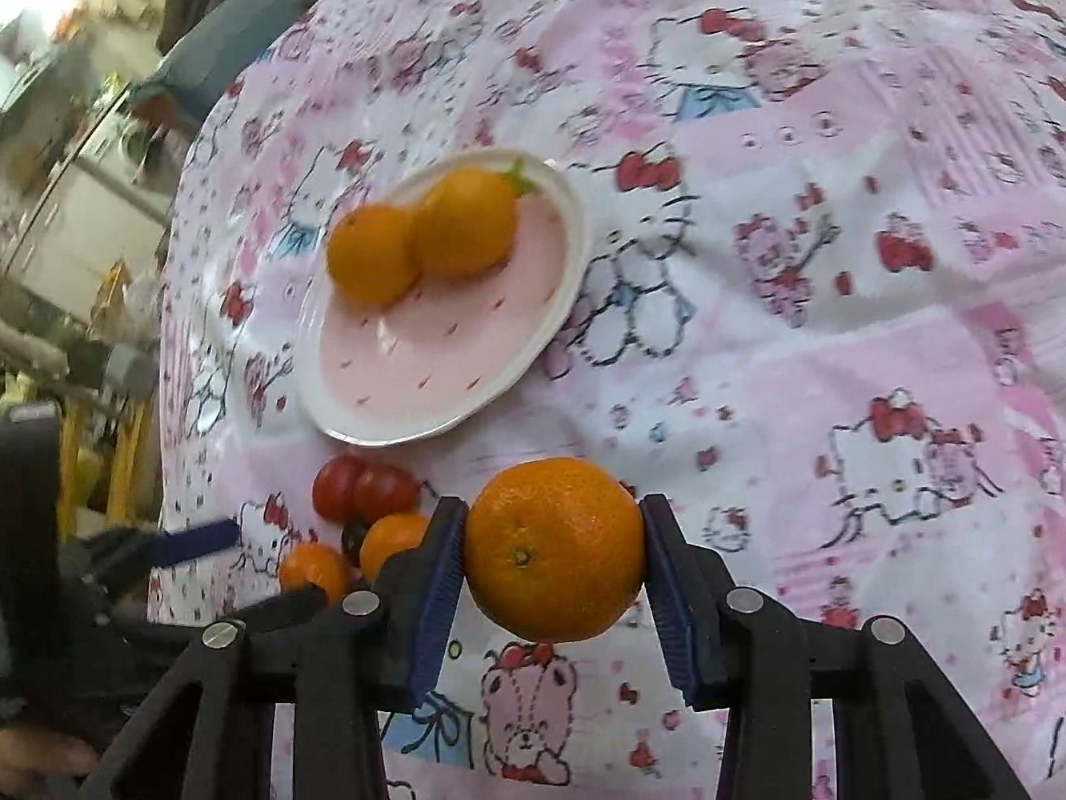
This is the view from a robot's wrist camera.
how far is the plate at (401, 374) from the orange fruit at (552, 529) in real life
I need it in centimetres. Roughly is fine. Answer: 20 centimetres
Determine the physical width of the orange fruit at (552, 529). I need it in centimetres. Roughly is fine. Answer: 4 centimetres
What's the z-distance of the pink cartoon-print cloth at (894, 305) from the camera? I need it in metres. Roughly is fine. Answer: 0.17 metres
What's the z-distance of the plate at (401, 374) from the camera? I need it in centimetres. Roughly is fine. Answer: 27 centimetres
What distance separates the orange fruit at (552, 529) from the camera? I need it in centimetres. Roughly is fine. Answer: 10 centimetres
